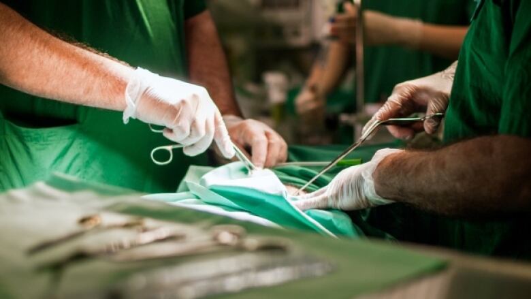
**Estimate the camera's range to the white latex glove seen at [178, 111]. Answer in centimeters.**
approx. 100.7 cm

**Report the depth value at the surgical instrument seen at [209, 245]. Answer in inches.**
approx. 27.6 in

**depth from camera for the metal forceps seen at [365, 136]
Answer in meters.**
approx. 1.048 m

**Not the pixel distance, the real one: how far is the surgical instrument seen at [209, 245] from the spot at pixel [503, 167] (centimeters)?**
approx. 31.8 cm

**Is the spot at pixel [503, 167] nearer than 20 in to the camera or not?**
no

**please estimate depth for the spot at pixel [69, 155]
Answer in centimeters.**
approx. 107.4 cm

